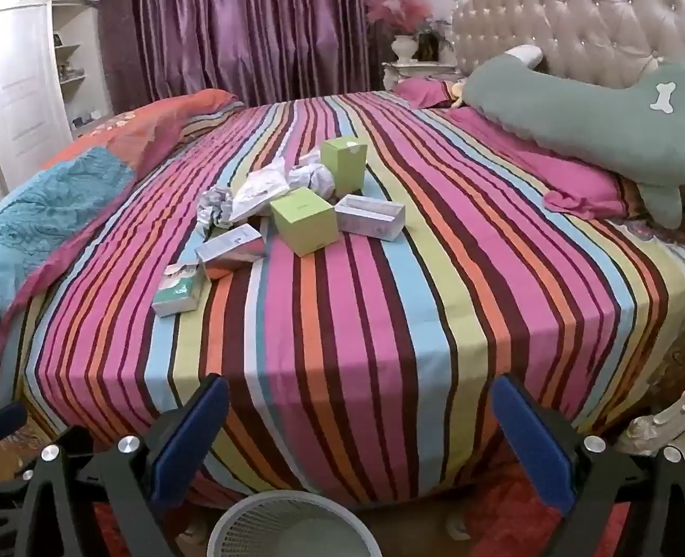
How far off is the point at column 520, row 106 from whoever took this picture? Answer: 54 centimetres
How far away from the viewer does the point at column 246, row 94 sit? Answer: 247 centimetres
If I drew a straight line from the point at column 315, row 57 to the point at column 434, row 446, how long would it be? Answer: 297 centimetres
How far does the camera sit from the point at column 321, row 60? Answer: 238 centimetres
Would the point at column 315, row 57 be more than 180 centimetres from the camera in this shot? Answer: Yes
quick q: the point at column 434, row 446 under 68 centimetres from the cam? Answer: Yes
